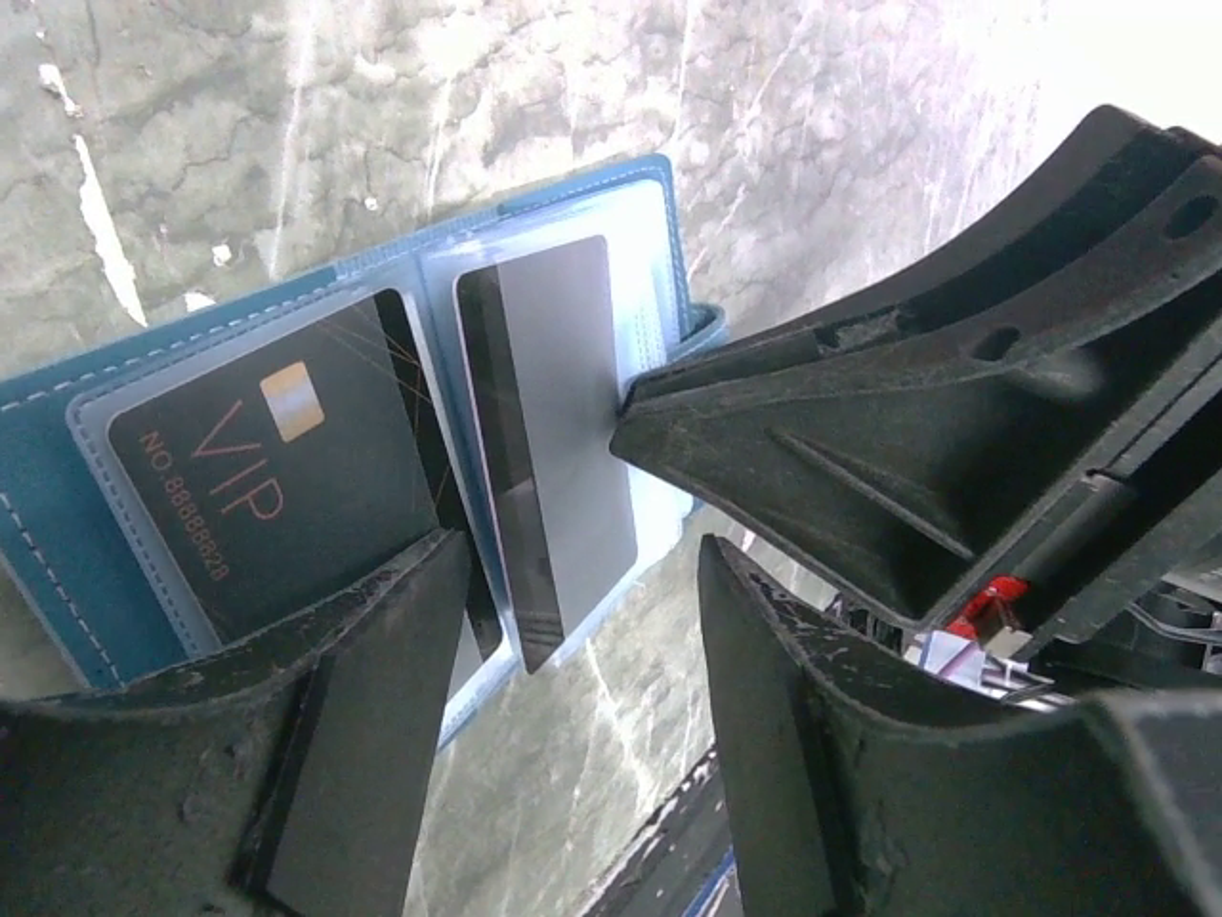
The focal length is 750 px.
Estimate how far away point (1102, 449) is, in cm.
13.1
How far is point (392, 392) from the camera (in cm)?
13.1
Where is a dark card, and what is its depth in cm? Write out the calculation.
Position in the image: (277, 476)
Opposite edges: (161, 533), (431, 408)
Apparent size = sqrt((431 - 161)^2 + (533 - 408)^2) = 298 px
Actual size ≈ 4.9 cm
Depth = focal length * actual size / apparent size = 750 * 4.9 / 298 = 12.3 cm
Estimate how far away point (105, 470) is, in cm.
9.7
